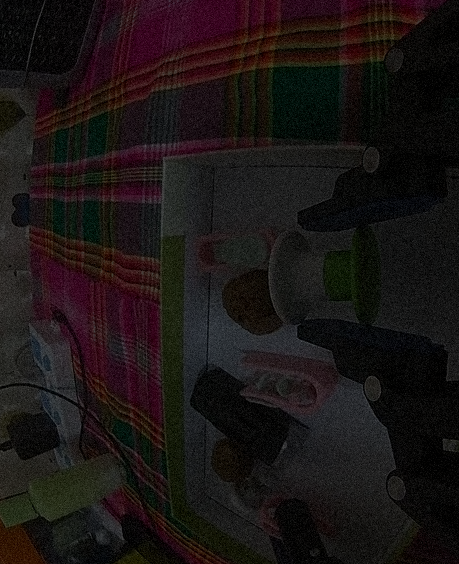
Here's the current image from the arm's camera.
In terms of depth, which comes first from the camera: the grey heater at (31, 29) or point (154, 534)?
the grey heater at (31, 29)
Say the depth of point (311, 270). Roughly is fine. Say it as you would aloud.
eleven centimetres
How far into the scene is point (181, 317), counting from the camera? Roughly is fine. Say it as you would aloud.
eighteen centimetres
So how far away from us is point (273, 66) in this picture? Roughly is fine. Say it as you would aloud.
fourteen centimetres
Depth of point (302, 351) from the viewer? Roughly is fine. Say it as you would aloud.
sixteen centimetres
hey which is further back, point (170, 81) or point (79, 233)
point (79, 233)
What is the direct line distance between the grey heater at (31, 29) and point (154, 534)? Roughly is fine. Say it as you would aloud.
fifty-three centimetres
